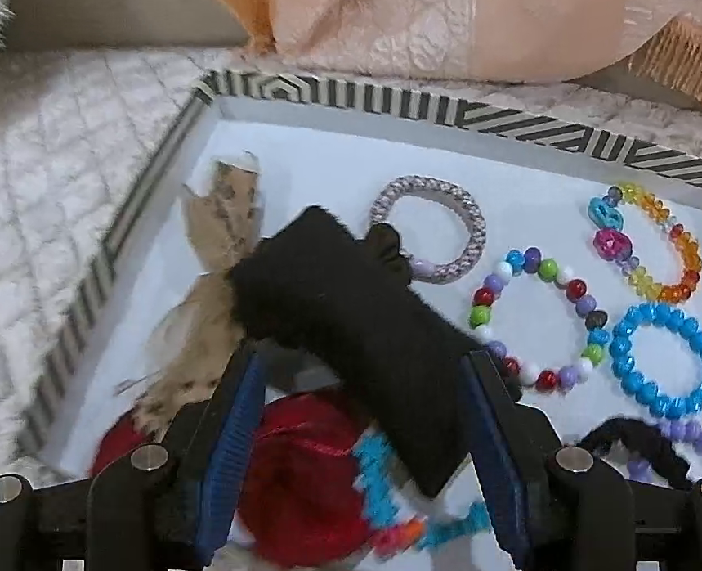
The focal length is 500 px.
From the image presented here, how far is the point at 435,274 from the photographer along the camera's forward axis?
23.1 cm

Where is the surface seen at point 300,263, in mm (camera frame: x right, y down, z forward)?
(-18, -8, 177)

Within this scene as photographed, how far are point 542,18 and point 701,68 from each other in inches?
4.93

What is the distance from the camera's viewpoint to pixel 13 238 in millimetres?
254

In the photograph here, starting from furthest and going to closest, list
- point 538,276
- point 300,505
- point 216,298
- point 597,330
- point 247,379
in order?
1. point 538,276
2. point 597,330
3. point 216,298
4. point 300,505
5. point 247,379

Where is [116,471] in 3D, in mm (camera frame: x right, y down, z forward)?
(-40, 32, 75)

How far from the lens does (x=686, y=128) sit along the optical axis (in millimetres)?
302

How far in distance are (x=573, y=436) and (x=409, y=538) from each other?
8.5cm

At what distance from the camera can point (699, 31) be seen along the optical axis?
24.2cm

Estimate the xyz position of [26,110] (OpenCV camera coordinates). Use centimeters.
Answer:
(-25.5, -13.1, 31.7)

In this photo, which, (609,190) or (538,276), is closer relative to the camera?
(538,276)

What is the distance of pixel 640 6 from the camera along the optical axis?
236mm

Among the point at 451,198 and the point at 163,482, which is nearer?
the point at 163,482

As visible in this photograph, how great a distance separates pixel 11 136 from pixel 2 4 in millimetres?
99

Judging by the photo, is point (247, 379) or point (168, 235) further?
point (168, 235)

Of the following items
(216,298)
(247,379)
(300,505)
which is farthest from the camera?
(216,298)

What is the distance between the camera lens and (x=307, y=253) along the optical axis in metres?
0.18

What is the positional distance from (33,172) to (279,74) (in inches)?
7.01

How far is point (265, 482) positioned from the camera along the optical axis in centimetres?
16.1

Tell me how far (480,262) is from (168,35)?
1.067ft

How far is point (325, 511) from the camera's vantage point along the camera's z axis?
0.506ft

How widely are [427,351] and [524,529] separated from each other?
0.324ft

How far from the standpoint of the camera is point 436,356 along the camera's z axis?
16.6 centimetres
